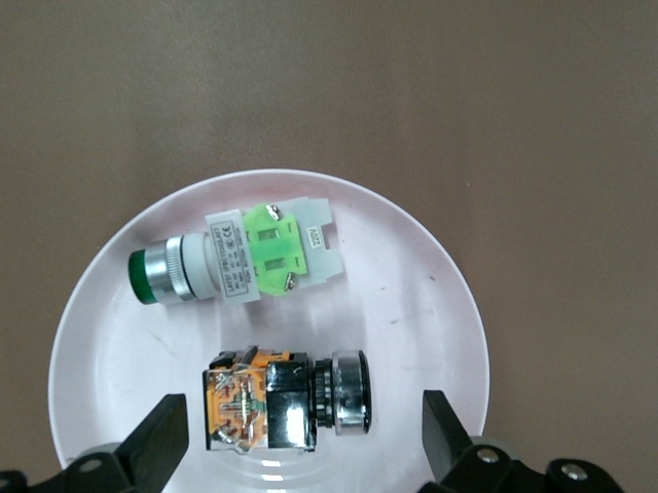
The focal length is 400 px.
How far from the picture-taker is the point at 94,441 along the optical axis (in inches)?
6.79

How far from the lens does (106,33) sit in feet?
0.571

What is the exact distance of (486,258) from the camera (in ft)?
0.624

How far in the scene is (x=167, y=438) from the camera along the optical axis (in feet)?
0.435

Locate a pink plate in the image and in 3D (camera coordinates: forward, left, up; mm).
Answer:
(441, 297), at (185, -51, -22)

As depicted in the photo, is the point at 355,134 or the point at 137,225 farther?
the point at 355,134

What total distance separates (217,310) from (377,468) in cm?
10.7

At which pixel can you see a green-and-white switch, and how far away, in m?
(242, 262), 0.156 m

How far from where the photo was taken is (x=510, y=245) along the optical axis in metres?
0.191

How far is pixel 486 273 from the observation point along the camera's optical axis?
0.625ft

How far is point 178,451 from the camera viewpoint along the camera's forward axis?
5.63 inches

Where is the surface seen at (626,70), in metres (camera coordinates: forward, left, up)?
(0.193, -0.144, 0.088)

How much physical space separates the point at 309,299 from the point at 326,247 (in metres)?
0.027

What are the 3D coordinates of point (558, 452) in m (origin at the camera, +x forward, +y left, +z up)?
(0.195, -0.112, -0.099)

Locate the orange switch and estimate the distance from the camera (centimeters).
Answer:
[277, 401], 15.9 centimeters

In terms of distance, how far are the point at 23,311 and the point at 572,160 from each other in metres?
0.263

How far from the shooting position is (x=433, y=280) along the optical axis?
7.26 inches

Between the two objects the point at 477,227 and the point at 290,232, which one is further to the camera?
the point at 477,227

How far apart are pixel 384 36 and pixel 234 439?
0.188 meters
